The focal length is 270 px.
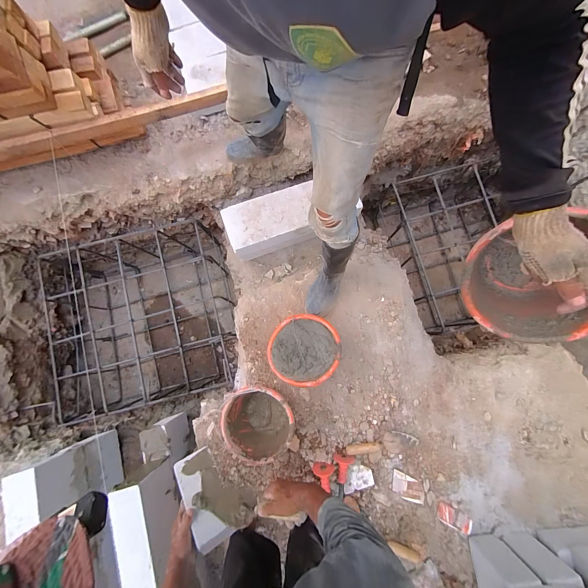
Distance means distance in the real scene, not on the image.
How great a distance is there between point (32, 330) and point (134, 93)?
4.299ft

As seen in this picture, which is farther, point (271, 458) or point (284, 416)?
point (284, 416)

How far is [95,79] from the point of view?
1.063 metres

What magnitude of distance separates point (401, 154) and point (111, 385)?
216.0cm

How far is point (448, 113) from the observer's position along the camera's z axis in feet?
4.199

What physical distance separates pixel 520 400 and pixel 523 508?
0.393 meters

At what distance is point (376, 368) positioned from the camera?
42.18 inches

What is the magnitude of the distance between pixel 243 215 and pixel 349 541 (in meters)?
1.084

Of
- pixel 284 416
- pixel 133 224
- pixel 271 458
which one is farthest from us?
pixel 133 224

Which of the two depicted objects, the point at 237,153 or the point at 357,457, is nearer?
the point at 357,457

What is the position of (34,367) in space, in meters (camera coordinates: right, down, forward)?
(-1.309, 0.372, 1.370)

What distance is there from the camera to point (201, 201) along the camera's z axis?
4.463ft

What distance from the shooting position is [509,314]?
57.0 cm

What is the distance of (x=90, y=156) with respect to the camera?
4.150 ft

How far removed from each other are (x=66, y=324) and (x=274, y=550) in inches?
61.81

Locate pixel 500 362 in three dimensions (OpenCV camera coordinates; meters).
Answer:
(0.832, 0.278, 1.096)

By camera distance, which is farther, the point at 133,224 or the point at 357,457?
the point at 133,224

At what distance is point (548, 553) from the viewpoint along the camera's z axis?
895mm

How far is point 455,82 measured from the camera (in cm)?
128.9

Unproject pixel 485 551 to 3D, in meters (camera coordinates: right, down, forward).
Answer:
(0.646, 0.866, 0.916)

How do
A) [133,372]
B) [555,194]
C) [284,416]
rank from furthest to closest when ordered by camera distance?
[133,372]
[284,416]
[555,194]

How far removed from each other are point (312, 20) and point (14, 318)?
1.848m

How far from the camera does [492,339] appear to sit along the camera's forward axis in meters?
1.313
